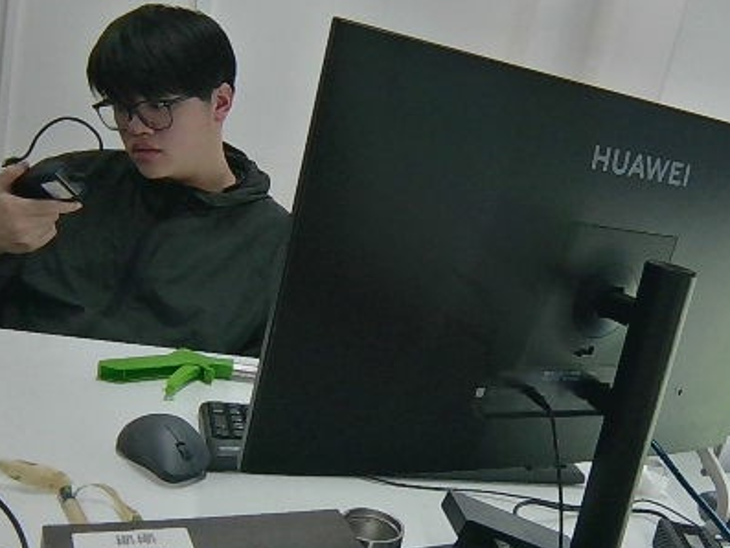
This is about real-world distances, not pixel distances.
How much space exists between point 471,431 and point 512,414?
0.04m

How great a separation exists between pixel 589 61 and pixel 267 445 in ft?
5.66

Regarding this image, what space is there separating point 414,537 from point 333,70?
1.573ft

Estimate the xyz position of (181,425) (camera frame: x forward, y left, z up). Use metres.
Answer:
(0.881, 0.186, -0.155)

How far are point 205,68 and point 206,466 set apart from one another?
0.65 metres

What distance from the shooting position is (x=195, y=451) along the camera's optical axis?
0.86 meters

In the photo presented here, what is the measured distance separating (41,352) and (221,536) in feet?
1.75

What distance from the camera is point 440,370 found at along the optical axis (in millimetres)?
632

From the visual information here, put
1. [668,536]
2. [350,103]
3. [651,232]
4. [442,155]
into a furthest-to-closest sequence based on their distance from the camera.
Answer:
[668,536] > [651,232] > [442,155] > [350,103]

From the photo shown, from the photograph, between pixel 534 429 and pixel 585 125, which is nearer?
pixel 585 125

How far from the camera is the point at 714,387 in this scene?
31.15 inches

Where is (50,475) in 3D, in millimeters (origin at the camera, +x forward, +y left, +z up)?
(791, 282, -182)

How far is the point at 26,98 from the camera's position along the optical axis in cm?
222.4

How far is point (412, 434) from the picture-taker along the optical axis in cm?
64.4

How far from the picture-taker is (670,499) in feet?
3.27

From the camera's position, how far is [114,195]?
136.7 centimetres

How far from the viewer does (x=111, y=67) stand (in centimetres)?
123.8

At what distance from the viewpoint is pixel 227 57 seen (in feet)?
4.33

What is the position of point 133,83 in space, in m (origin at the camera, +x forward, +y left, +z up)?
(1.238, 0.319, 0.263)

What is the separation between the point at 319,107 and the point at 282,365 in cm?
17.5

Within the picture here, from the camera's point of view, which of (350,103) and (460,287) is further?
(460,287)

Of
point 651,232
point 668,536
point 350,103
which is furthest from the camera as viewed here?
point 668,536
